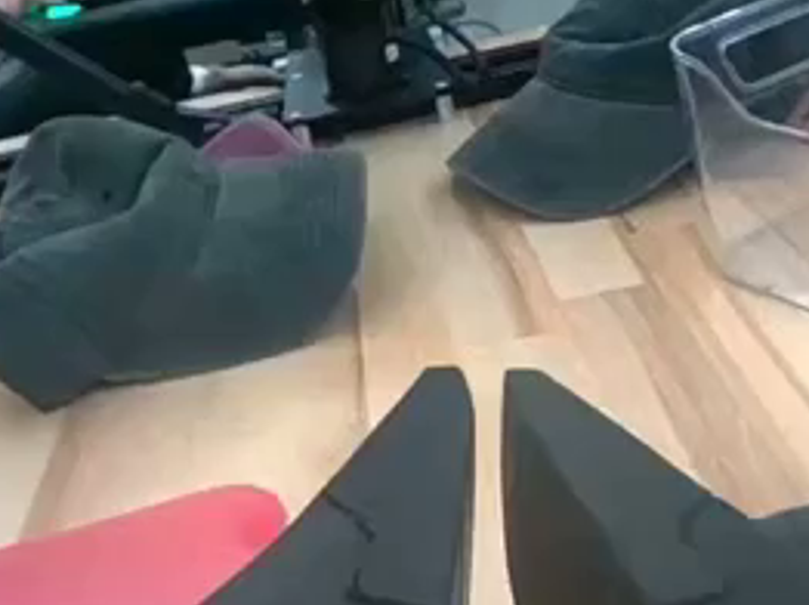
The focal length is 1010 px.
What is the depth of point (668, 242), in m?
0.50
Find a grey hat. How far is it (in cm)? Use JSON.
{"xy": [165, 267], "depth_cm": 46.5}
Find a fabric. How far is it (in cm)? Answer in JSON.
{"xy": [137, 563], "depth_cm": 26.5}
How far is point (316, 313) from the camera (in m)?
0.47
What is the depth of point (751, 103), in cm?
51.3
